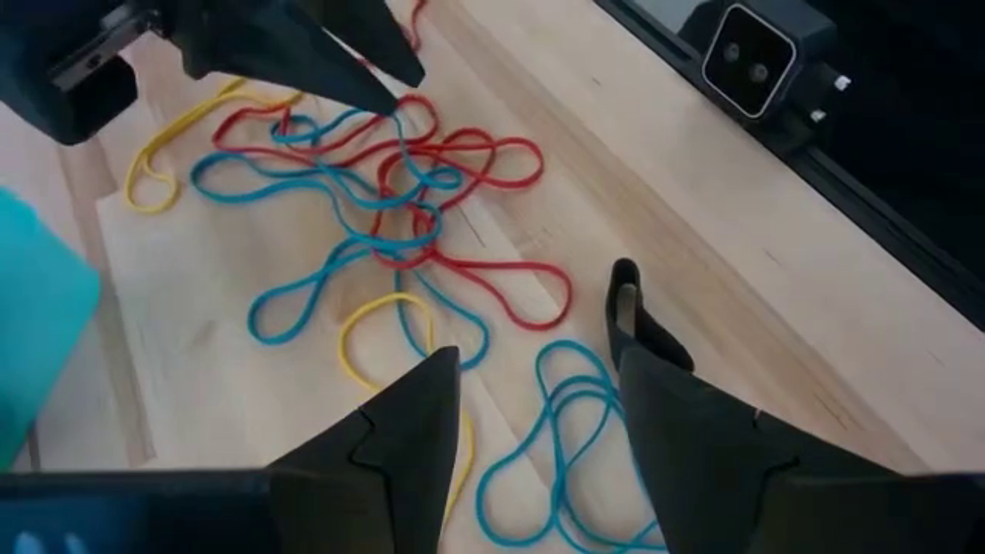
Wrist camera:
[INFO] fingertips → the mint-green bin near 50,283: 23 centimeters.
